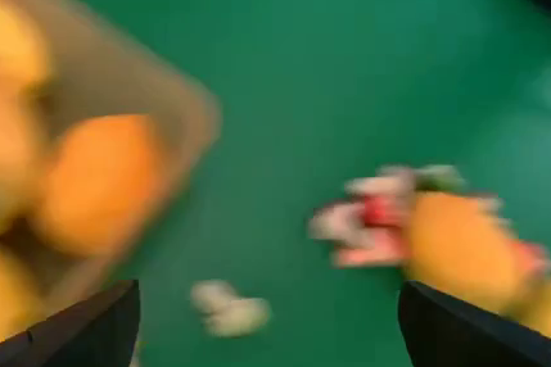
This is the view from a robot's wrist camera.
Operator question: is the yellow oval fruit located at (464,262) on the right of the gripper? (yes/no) Yes
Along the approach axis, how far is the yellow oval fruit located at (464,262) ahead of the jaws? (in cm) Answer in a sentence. Looking down the gripper's axis, the fingertips are behind the yellow oval fruit located at (464,262) by 10.9 centimetres.
